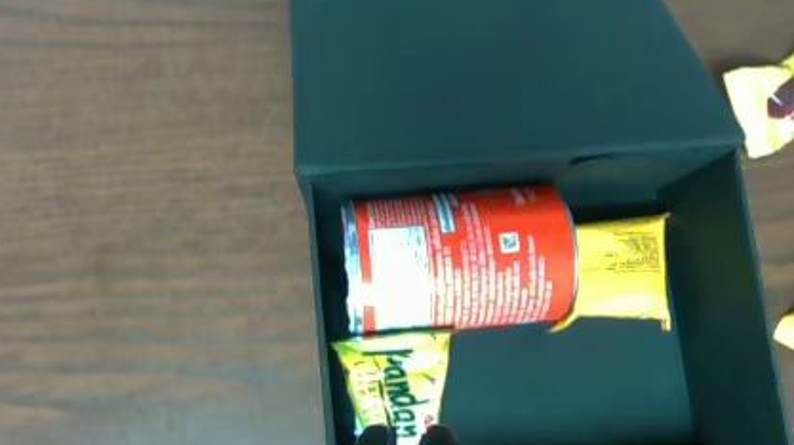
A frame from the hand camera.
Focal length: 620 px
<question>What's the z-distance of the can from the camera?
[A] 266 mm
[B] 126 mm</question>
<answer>A</answer>
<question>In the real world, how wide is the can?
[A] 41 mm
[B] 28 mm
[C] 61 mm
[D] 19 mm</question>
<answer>C</answer>
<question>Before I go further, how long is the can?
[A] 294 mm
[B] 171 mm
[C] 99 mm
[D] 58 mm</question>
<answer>C</answer>
